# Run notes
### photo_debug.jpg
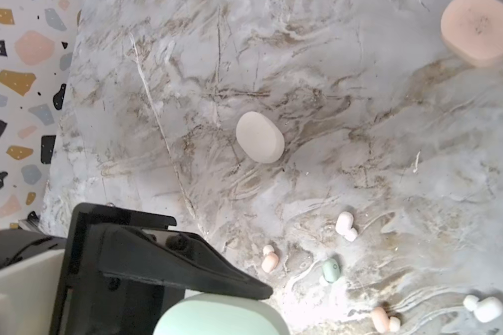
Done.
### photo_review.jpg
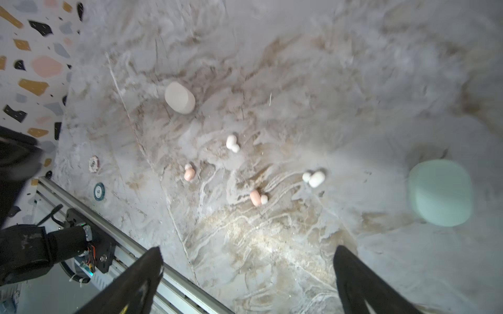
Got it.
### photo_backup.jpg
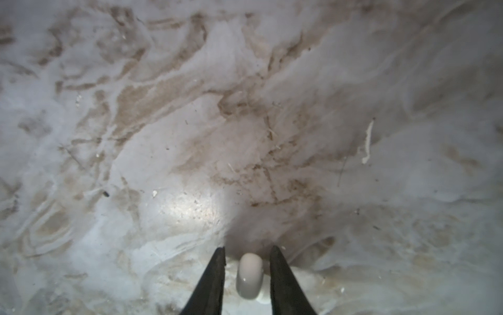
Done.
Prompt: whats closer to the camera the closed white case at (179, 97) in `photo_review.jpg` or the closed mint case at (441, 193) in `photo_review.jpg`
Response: The closed mint case, it seems.

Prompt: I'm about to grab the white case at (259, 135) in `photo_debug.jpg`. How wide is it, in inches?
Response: Around 2 inches, I'd say.

